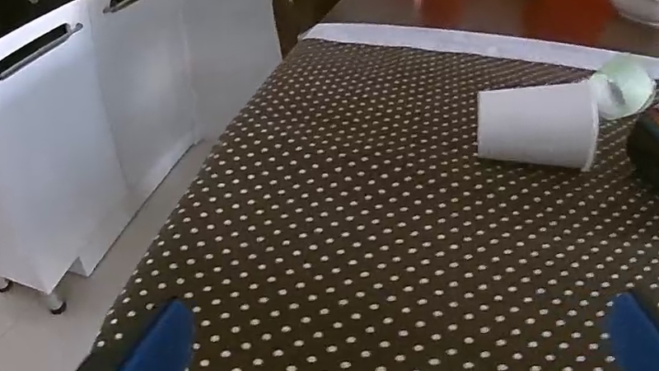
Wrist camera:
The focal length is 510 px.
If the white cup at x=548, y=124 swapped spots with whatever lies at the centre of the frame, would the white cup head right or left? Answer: left
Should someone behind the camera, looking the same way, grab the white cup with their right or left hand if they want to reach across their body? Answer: left
